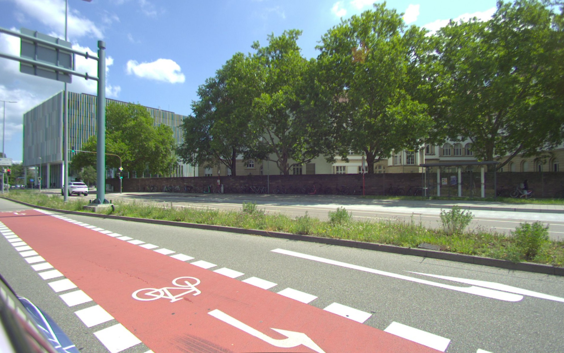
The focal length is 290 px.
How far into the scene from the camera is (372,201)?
70.1 feet

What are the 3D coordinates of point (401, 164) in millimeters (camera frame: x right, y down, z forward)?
(23339, -2077, 55195)

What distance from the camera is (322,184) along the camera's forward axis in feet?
106

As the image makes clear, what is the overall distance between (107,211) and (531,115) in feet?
95.8

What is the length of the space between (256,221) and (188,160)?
31.4 metres

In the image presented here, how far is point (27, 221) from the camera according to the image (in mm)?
11226

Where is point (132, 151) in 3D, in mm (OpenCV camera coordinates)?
(-27176, -4295, 54725)

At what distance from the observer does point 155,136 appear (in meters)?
51.9

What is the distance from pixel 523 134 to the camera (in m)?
27.2

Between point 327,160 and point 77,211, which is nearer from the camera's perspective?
point 77,211

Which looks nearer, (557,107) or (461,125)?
(557,107)

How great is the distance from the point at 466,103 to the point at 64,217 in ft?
84.7

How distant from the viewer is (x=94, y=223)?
33.0 feet

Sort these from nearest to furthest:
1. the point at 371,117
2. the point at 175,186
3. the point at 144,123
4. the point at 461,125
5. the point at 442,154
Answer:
the point at 461,125 < the point at 371,117 < the point at 175,186 < the point at 144,123 < the point at 442,154

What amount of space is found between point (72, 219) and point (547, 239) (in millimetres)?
13830

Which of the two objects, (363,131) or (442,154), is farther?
(442,154)

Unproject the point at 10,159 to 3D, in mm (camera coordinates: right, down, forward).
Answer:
(-35974, -2066, 39439)

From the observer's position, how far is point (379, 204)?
1984 centimetres

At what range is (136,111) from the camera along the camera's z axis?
53.2m

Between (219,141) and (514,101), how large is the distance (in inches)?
1001

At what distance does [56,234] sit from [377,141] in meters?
28.8

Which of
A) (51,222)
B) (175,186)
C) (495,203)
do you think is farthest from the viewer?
(175,186)

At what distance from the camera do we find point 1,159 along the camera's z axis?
3881cm
